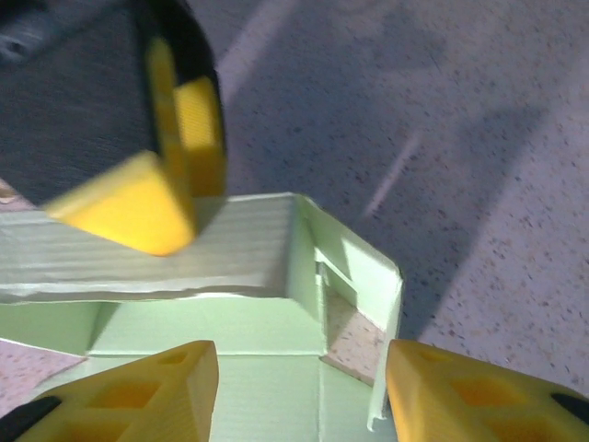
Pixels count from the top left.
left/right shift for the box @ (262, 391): left by 19 millimetres
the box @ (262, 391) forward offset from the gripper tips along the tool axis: 63 millimetres
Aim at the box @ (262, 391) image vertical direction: down
